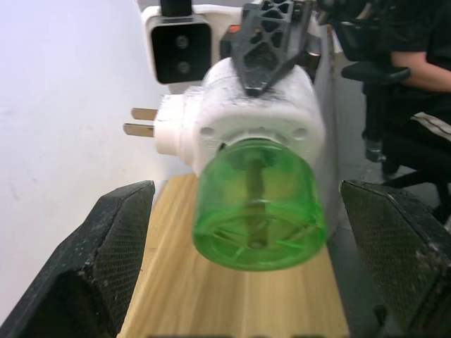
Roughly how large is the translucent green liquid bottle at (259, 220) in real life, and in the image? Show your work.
Real size ≈ 4.7 cm
Opposite edges: (259, 139), (259, 270)
Size in pixels = 270 − 139 = 131 px
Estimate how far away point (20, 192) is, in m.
0.325
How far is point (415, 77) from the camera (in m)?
0.823
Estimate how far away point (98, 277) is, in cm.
6.0
